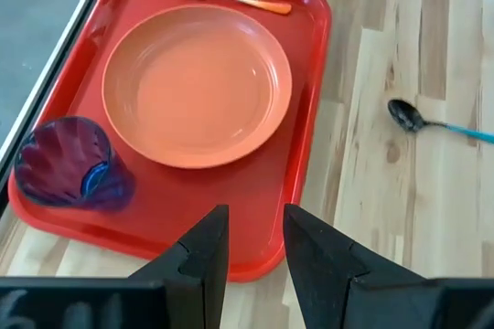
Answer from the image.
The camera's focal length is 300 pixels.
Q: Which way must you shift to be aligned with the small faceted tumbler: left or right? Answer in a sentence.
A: To center on the small faceted tumbler, the arm must translate left.
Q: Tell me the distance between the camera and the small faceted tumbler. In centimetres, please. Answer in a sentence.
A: Along the camera's viewing axis, the small faceted tumbler is 35.5 cm out.
